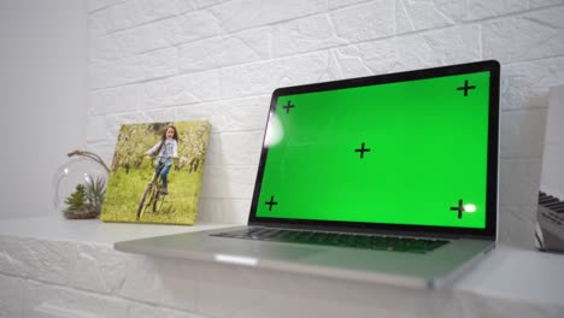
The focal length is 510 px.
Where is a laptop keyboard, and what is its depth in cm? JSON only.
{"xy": [339, 240], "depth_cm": 60.9}
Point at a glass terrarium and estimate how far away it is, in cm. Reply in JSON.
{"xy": [81, 186], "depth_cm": 101.6}
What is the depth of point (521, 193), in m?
0.706
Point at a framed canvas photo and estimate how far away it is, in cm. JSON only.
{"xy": [157, 172], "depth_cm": 93.6}
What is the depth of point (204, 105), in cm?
98.6
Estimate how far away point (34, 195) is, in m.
1.243
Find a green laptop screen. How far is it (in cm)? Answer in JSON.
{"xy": [381, 153], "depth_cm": 70.5}
